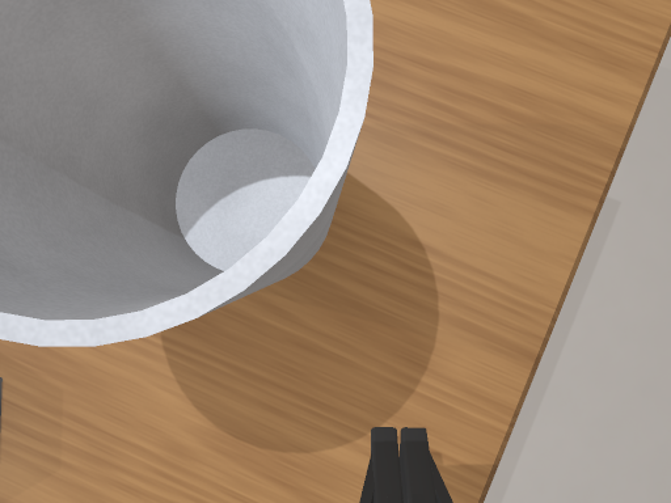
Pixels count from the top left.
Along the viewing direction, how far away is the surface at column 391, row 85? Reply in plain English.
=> The distance between the lens and the surface at column 391, row 85 is 7.1 in.
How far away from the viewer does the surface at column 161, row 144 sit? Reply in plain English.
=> The estimated depth of the surface at column 161, row 144 from the camera is 6.3 in.
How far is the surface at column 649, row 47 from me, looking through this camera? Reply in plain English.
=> Looking through the camera, the surface at column 649, row 47 is about 7.0 in away.
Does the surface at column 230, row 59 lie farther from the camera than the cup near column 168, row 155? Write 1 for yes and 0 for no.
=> 0
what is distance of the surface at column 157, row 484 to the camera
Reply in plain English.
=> The surface at column 157, row 484 appears at a camera distance of 6.9 in.
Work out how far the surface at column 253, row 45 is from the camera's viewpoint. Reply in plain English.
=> Seen from the camera, the surface at column 253, row 45 lies at a depth of 5.0 in.
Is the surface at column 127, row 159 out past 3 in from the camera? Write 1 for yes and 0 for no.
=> 1
